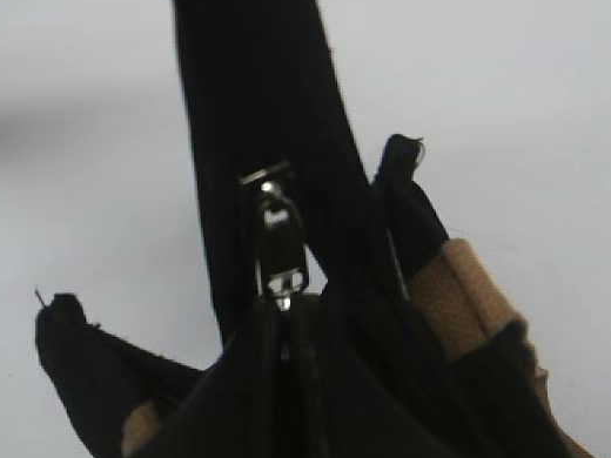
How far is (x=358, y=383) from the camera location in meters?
0.085

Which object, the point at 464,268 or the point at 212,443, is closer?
the point at 212,443

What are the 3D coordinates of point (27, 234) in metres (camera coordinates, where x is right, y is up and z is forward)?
(-0.166, -0.003, 0.344)

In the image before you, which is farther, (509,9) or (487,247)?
(509,9)

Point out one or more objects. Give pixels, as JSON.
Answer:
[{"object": "zipper", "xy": [276, 241]}]

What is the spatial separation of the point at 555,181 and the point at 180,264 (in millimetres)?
243

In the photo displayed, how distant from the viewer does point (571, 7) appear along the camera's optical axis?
461 mm

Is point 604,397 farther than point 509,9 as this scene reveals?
No

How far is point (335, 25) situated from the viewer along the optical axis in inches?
17.47

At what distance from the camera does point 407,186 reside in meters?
0.180

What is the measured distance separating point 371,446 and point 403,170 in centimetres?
12.0

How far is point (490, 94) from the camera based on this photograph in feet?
1.354

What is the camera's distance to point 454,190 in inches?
14.56

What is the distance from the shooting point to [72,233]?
0.345 m

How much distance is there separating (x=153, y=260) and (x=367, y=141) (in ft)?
0.525

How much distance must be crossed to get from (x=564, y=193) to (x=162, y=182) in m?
0.255

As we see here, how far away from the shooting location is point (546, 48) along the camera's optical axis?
0.437 meters

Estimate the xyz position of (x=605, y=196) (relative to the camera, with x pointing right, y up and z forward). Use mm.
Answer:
(190, 20, 371)
